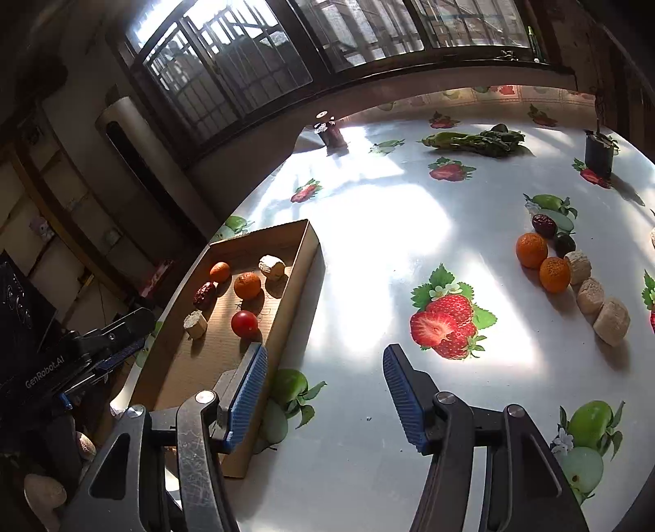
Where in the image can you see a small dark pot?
[599,154]

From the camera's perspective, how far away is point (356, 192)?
379 millimetres

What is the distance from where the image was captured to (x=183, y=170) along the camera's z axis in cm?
167.3

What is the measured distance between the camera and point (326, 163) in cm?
52.6

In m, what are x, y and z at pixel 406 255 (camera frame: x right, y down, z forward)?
(0.087, -0.028, 0.252)

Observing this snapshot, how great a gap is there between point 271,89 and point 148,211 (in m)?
1.27

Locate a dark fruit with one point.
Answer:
(565, 244)

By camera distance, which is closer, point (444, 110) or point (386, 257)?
point (386, 257)

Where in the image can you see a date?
(543, 225)

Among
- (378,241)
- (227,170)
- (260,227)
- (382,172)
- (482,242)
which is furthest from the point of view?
(227,170)

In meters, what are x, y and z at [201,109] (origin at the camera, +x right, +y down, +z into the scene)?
(-0.987, -1.398, 1.499)

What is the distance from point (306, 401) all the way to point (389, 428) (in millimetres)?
74

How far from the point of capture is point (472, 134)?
37.3cm

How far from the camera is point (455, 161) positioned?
1.084 ft

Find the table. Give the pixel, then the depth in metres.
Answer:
[369, 229], 0.305 metres

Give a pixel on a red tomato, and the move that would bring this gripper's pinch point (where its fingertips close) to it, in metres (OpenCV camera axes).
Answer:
(245, 323), offset (-0.084, 0.007, 0.123)

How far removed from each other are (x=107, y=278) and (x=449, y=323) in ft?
7.00

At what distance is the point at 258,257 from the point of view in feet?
1.19

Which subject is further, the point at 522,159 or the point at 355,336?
the point at 522,159

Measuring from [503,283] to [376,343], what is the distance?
0.13 metres

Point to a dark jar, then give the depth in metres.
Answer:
[330, 131], 0.571 metres

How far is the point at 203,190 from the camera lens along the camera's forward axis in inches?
73.74

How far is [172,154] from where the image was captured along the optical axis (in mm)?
1572
